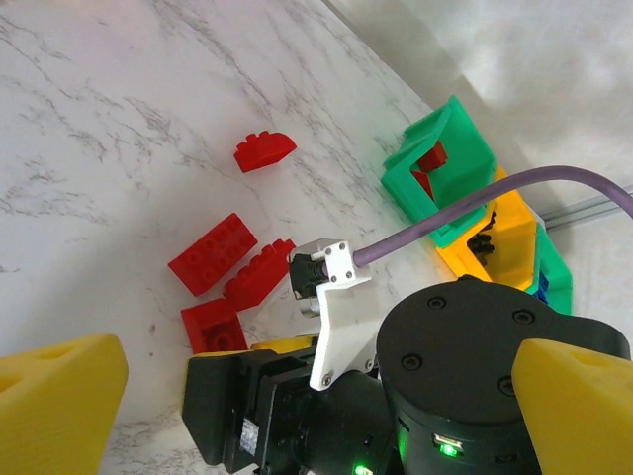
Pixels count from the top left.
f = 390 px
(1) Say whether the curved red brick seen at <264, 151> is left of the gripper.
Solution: Yep
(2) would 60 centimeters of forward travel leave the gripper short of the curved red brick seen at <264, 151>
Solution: Nope
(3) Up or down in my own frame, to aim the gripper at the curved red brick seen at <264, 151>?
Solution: Down
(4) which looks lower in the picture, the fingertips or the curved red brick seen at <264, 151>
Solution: The fingertips
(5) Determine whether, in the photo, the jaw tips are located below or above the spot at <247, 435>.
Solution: Above
